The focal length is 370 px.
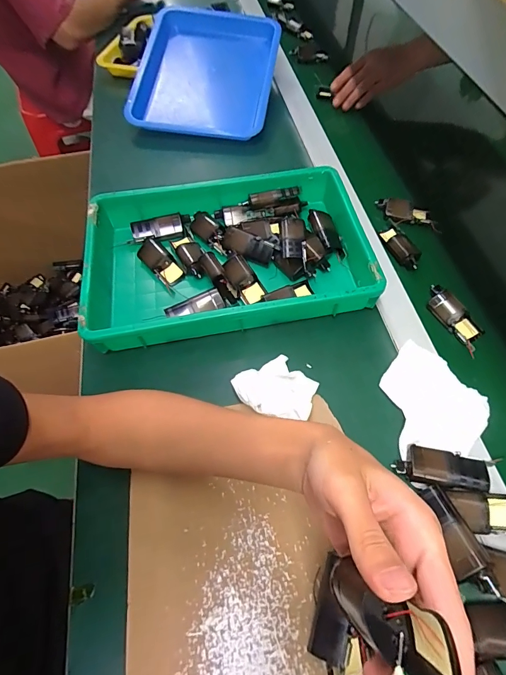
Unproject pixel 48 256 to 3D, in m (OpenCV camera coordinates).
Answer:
(-0.571, -0.228, 1.054)

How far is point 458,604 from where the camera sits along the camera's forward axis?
0.17 metres

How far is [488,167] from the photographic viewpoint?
0.96 meters

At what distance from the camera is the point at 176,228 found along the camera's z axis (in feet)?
1.93

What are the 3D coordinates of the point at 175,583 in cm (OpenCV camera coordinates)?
(-7.2, 22.9, 35.8)

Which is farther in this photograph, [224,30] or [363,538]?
[224,30]

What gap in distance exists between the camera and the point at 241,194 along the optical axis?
0.57 metres

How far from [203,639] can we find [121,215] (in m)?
0.54

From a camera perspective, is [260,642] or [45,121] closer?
[260,642]

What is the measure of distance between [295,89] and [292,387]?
67.8cm

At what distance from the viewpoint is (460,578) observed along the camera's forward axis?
1.029 feet

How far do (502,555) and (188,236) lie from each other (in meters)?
0.55

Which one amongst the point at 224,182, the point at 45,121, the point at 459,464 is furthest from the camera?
the point at 45,121

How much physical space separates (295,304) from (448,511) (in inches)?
10.35

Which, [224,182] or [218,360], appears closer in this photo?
[218,360]

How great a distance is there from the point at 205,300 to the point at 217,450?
0.24 metres

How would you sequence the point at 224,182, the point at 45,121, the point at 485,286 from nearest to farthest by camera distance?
1. the point at 224,182
2. the point at 485,286
3. the point at 45,121

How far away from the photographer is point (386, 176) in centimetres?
99.6

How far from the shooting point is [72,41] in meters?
0.91

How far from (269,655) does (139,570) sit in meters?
0.14

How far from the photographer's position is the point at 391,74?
2.275 ft

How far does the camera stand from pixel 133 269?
1.828 feet

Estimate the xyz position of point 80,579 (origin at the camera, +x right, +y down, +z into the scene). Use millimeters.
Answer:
(-162, 229, 368)
